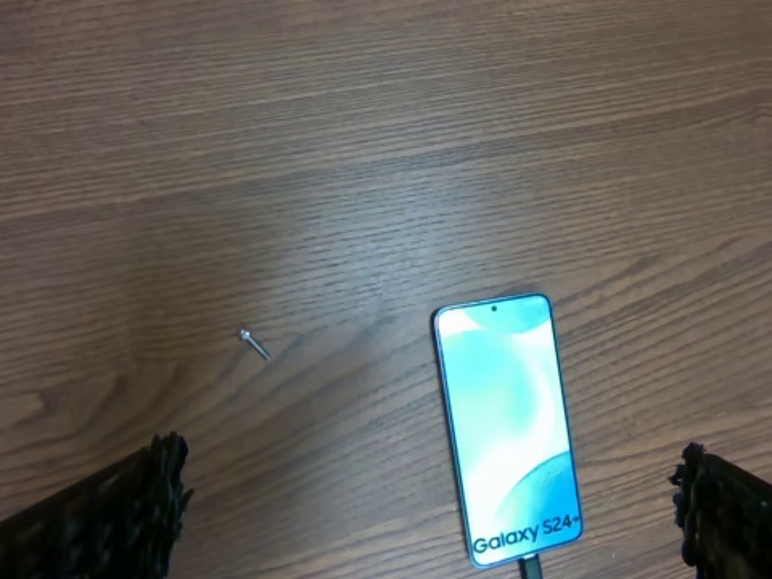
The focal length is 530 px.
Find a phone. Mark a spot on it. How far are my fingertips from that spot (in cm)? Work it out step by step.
Where the fingertips would meet: at (430, 475), depth ≈ 9.5 cm
Phone: at (492, 332), depth ≈ 31.4 cm
Forward = object depth - fingertip depth = 31.4 - 9.5 = 21.9 cm
Right of the fingertips ≈ 3.5 cm
Down from the fingertips ≈ -0.9 cm
Distance = √(forward² + right² + down²) = √(21.9² + 3.5² + (-0.9)²) = 22.2 cm
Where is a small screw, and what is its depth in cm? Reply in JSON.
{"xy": [246, 335], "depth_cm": 28.8}
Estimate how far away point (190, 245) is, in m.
0.284
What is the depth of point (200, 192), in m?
0.286
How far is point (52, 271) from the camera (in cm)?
26.7
